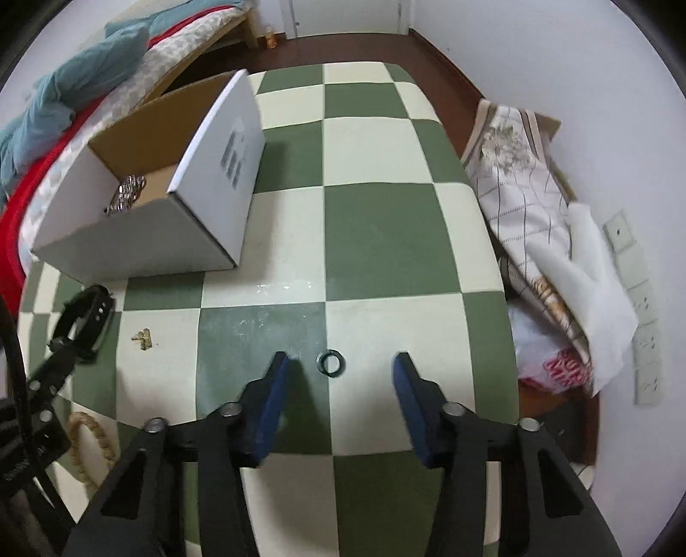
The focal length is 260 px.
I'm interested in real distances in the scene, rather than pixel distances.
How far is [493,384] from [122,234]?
0.211 meters

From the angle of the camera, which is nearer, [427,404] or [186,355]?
[427,404]

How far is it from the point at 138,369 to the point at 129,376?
1.1 centimetres

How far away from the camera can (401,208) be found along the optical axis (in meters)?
0.157

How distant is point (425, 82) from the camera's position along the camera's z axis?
37.39 inches

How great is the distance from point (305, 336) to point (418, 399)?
0.229 feet

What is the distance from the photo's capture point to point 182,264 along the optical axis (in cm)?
13.7

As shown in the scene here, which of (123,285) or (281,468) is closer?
(281,468)

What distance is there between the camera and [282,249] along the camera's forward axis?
151mm

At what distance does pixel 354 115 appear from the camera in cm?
19.4

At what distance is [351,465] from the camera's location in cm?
11.1

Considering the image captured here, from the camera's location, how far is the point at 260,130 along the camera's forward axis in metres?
0.167

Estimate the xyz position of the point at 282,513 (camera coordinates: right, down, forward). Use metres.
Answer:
(-0.031, 0.119, 0.101)

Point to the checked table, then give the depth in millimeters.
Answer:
(386, 239), 150 millimeters

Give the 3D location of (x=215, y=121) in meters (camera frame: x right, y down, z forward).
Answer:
(-0.062, -0.085, 0.101)

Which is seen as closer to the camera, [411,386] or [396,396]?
[411,386]

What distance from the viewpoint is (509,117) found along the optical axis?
0.396 meters

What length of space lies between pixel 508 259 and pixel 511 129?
299mm
